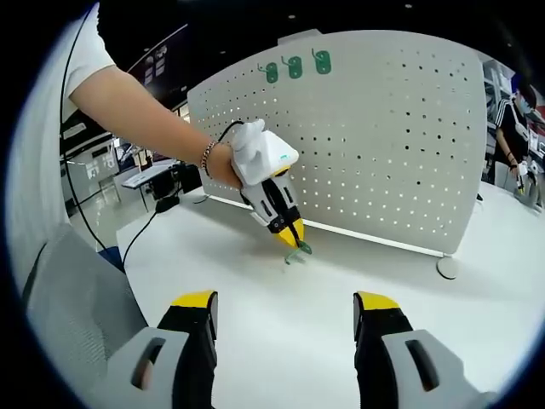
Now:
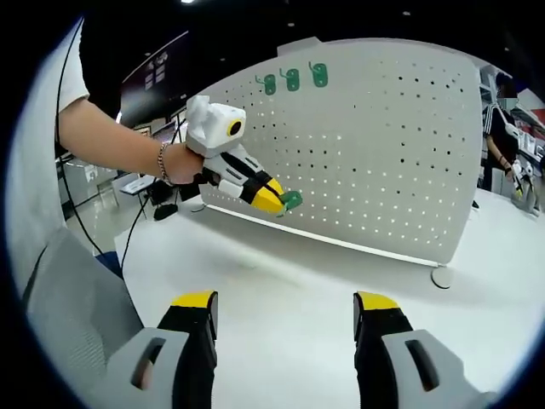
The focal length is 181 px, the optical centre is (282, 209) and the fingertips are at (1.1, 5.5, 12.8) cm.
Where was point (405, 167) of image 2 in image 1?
[410, 154]
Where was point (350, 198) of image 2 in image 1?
[355, 185]
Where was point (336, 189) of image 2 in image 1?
[341, 177]
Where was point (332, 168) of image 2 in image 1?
[336, 155]
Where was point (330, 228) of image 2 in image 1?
[335, 217]
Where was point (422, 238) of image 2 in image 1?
[428, 227]
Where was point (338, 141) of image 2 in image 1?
[342, 128]
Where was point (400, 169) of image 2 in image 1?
[405, 156]
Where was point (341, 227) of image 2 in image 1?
[345, 215]
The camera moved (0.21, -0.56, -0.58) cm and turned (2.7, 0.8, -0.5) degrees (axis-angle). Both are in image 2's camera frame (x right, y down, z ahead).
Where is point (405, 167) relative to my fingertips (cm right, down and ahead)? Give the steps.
In image 1: (410, 154)
Lens distortion: too large to triangulate
Depth by eye ≈ 22.3 cm
Right of the camera ≈ 18.7 cm
Down from the camera ≈ -6.4 cm
Offset = (right, down, depth) - fingertips = (18.7, -6.4, 22.3) - (1.1, 5.5, 12.8) = (17.6, -11.9, 9.5) cm
Would closing now pinch that exact spot? no
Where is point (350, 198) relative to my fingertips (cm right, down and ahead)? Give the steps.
In image 1: (355, 185)
Lens distortion: small
Without the rotation = (355, 185) rotated by (-2.7, -0.8, 0.5) degrees = (352, 194)
Parallax in y = 194 - 198 = -4 px, too small to triangulate
Depth by eye ≈ 29.8 cm
Right of the camera ≈ 11.7 cm
Down from the camera ≈ -2.0 cm
Offset = (right, down, depth) - fingertips = (11.7, -2.0, 29.8) - (1.1, 5.5, 12.8) = (10.6, -7.5, 17.0) cm
Would closing now pinch that exact spot? no
